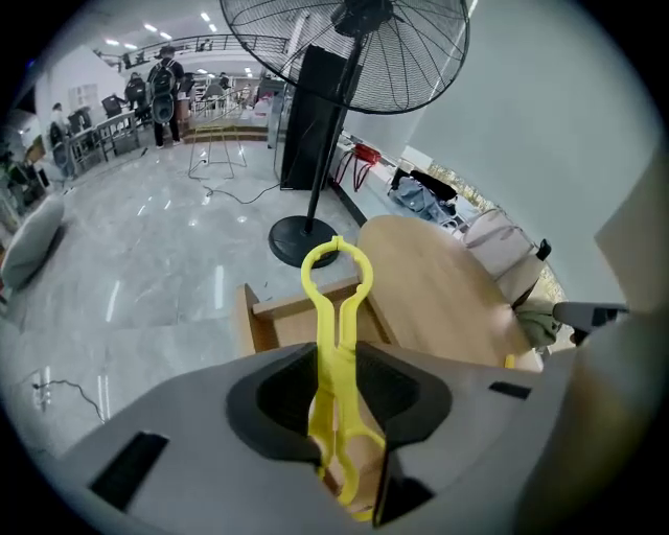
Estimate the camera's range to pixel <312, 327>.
280 mm
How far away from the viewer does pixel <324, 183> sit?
1323 mm
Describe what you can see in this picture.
A gripper holds a yellow plastic tong-like tool over an open wooden drawer beside a rounded wooden tabletop, with a black standing fan and a large, shiny-floored room with people in the background.
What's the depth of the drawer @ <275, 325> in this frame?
269 mm
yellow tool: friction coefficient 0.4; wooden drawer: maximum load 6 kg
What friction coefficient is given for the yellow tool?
0.4
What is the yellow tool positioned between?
It is between the black jaws of your gripper.
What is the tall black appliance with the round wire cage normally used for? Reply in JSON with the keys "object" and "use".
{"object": "standing fan", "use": "blowing air to cool people or a room"}
